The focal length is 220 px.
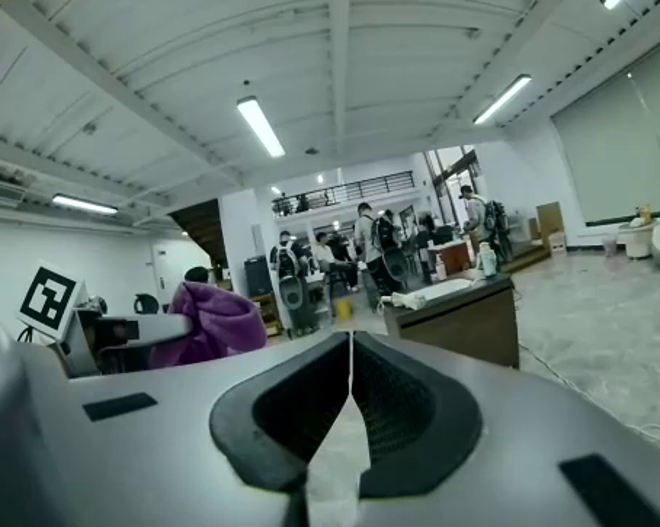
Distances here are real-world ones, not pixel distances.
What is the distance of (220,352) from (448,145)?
4702mm

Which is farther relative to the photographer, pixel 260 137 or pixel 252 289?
pixel 252 289

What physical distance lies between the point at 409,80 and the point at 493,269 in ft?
7.499

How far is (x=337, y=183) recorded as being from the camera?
412.1cm

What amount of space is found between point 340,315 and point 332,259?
1.100 meters

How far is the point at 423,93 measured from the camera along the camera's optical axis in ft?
7.214

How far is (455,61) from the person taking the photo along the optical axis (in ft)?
5.182

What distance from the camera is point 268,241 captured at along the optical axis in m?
3.798

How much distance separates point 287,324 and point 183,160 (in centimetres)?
298.9

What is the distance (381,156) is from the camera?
3613 millimetres

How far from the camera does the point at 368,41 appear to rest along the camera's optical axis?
1.320 metres

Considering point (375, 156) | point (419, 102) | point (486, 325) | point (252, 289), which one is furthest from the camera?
point (252, 289)

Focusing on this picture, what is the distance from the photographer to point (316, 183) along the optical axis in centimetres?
407.7

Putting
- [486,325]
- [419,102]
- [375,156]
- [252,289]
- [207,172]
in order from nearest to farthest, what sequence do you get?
[486,325] → [419,102] → [207,172] → [375,156] → [252,289]

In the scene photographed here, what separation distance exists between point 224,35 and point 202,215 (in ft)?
12.682

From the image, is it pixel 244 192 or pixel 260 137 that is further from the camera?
pixel 244 192

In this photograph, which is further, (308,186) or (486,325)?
(308,186)

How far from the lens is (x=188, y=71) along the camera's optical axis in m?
1.275

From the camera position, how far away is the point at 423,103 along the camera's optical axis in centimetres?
243.3

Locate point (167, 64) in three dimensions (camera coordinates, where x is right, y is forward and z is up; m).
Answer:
(-1.362, 1.123, 1.509)

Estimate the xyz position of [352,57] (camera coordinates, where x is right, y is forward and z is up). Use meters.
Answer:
(0.175, 1.506, 1.902)

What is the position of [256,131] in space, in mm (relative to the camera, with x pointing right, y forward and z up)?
(-805, 2025, 1366)

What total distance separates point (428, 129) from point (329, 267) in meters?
3.154
